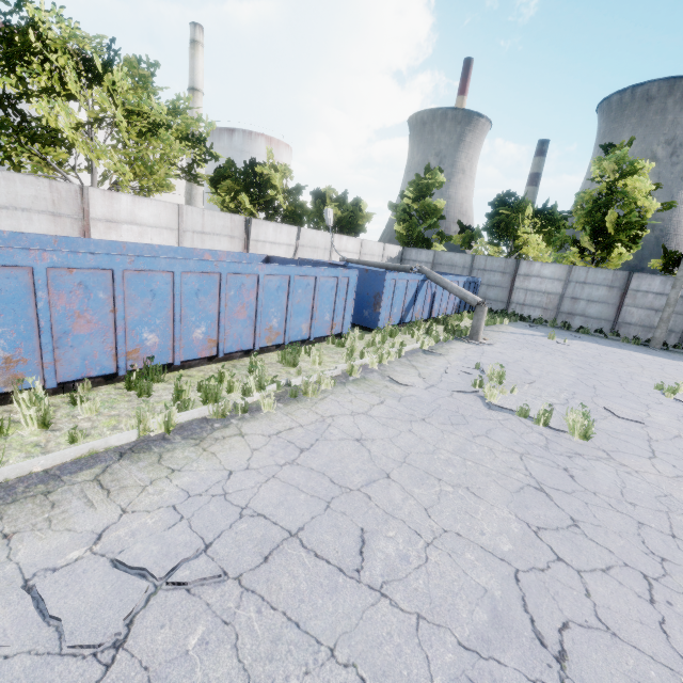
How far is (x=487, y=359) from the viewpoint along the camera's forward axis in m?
11.3

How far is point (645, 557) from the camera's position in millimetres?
3775

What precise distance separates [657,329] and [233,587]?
900 inches

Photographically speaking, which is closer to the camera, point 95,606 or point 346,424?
point 95,606

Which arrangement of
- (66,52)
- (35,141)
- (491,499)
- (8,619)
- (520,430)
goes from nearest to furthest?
(8,619) → (491,499) → (520,430) → (35,141) → (66,52)

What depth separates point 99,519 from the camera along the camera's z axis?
335cm

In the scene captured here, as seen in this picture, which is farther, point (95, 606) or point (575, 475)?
point (575, 475)

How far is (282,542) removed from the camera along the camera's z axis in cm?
336

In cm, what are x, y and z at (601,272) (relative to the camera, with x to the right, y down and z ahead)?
(1505, -399, 1978)

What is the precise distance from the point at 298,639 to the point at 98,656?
134 centimetres

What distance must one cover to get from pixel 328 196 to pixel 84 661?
1006 inches

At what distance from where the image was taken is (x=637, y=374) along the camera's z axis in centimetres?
1196

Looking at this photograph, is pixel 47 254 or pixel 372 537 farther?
pixel 47 254

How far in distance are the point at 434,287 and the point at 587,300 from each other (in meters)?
11.2

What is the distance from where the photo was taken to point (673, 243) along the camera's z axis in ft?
234

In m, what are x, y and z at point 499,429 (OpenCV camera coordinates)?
(2.96, 1.64, 6.38)

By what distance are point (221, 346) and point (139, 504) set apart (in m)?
4.31

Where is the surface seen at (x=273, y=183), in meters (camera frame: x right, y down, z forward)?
(-3.54, -8.29, 17.86)

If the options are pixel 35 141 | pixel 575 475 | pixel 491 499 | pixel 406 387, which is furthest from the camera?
pixel 35 141

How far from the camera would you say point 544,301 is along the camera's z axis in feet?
71.1

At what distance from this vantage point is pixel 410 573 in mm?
3209

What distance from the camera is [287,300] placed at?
8820 mm

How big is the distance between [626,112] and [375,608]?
107 m
